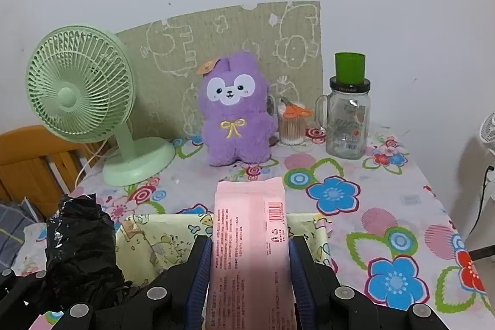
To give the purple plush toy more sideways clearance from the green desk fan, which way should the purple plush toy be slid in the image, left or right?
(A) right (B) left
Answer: A
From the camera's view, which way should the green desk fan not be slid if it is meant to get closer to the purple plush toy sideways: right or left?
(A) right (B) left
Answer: B
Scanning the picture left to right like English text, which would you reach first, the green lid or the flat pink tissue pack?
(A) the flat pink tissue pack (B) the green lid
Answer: A
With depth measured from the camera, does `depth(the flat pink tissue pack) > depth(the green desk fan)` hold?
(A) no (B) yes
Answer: A
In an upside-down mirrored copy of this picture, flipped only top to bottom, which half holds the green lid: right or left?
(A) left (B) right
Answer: B
